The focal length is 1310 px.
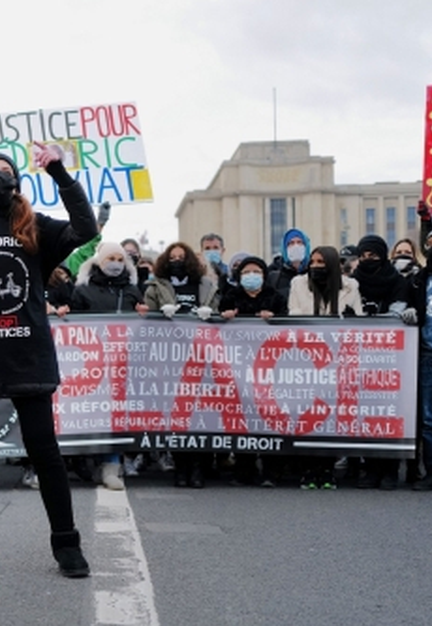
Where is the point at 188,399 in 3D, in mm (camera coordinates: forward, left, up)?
(10354, 215, -683)

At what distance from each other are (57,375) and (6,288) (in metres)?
0.49

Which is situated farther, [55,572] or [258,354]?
[258,354]

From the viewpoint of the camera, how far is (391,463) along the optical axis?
10617 mm

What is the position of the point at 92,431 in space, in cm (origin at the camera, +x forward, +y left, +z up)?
(1014, 96, -92)

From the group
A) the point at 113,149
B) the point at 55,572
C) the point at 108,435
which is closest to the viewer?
the point at 55,572

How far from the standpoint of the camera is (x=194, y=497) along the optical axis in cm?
933

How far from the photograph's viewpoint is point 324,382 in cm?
1043

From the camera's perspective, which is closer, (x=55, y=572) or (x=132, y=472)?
(x=55, y=572)

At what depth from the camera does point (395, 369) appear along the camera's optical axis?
1046 centimetres

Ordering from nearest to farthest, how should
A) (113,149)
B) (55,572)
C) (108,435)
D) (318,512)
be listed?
(55,572) → (318,512) → (108,435) → (113,149)

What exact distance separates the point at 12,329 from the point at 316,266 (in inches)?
200

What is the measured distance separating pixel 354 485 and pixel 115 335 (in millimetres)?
2245

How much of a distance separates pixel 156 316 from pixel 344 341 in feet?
4.95

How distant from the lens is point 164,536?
7.21m

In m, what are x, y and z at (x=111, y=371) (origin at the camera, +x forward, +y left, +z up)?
(10.33, 0.82, -0.46)

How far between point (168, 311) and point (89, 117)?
3947 millimetres

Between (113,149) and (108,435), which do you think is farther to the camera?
(113,149)

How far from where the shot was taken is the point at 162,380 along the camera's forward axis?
1039 cm

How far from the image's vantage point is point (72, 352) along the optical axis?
1028 centimetres

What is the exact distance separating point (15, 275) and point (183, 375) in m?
4.42

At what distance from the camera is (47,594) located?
17.9 ft

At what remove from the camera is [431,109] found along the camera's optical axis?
1448 centimetres
